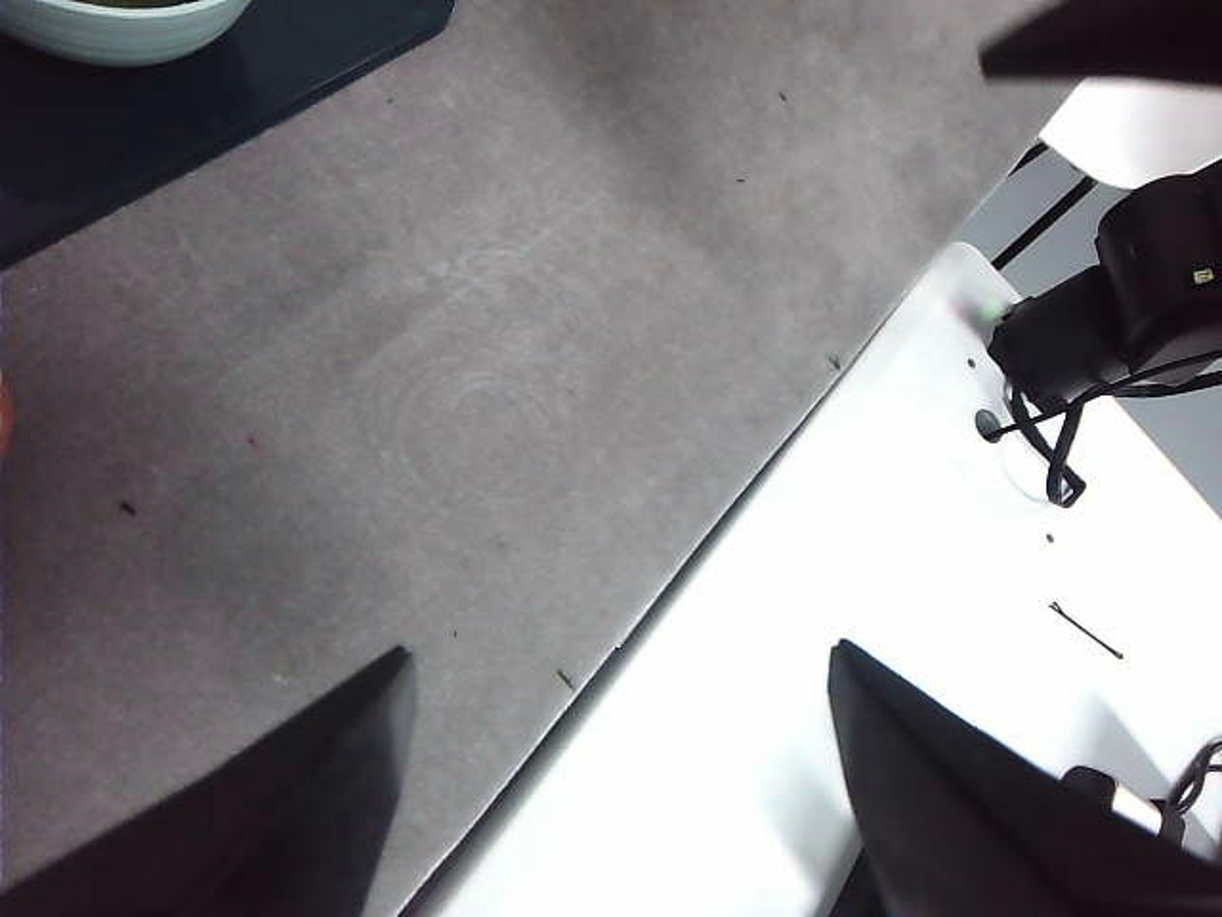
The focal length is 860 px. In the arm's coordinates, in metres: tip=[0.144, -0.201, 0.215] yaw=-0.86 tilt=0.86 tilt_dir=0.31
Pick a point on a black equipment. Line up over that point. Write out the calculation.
Black equipment: at (1146, 285)
Spot straight below the gripper: (383, 771)
Error right in the image: about 0.293 m
Error up in the image: about 0.204 m
Image right, in the arm's axes = (cos(yaw), sin(yaw)) = (cos(-0.86), sin(-0.86)) = (0.652, -0.758)
Image up, in the arm's axes = (-sin(yaw), cos(yaw)) = (0.758, 0.652)
Move = error right * image right + error up * image up = 0.293 * (0.652, -0.758) + 0.204 * (0.758, 0.652) = (0.346, -0.089) m
Target = tip + move = (0.144, -0.201) + (0.346, -0.089) = (0.490, -0.290) m
Distance to move = sqrt(0.346^2 + (-0.089)^2) = 0.357 m
Lined up before the move (within 0.02 m)? 0.357 >= 0.02, so no
